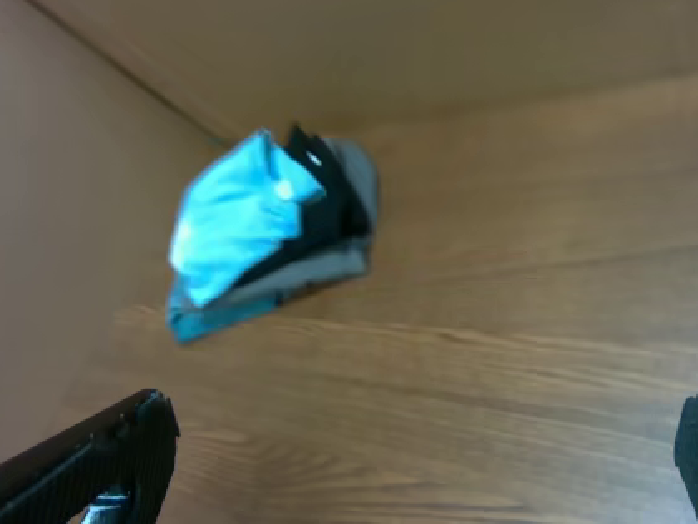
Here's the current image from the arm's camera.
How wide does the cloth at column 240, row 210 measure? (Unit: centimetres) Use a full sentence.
The breadth of the cloth at column 240, row 210 is about 23.2 centimetres.
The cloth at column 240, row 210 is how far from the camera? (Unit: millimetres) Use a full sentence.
Measured from the camera, the cloth at column 240, row 210 is 763 millimetres away.
